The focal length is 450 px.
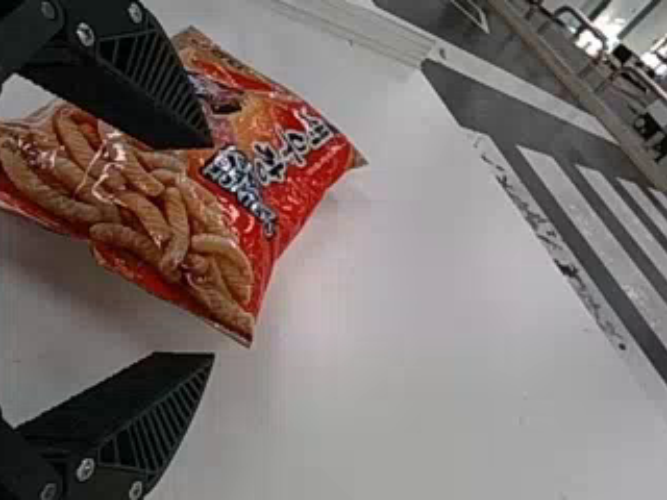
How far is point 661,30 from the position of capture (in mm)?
9241

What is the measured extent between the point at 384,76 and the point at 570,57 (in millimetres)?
8179

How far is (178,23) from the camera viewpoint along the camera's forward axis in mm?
416

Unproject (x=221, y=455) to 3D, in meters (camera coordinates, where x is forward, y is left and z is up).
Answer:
(0.208, 0.050, -0.093)

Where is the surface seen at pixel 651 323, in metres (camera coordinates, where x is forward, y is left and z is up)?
(2.525, -1.884, -0.440)

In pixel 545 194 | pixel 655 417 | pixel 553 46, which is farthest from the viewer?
pixel 553 46

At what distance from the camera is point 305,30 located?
550 millimetres

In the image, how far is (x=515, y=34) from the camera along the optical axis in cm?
651.1

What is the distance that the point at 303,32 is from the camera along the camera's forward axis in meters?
0.542

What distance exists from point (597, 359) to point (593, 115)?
6556 millimetres

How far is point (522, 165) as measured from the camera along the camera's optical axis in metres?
3.012

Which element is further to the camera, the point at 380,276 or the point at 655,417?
the point at 655,417

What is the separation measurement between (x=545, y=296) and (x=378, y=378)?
0.836 feet

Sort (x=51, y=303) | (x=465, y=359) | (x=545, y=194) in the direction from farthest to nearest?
(x=545, y=194)
(x=465, y=359)
(x=51, y=303)

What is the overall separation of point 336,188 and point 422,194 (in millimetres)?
110

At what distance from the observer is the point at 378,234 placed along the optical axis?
0.370 meters

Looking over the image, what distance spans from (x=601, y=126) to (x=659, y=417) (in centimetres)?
642.5

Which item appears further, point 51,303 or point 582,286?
point 582,286

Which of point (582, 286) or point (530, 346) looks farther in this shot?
point (582, 286)

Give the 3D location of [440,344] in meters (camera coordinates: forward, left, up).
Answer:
(0.325, -0.079, -0.069)

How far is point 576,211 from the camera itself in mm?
3022

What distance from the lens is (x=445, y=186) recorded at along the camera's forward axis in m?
0.484

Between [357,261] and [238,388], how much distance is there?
0.137 meters
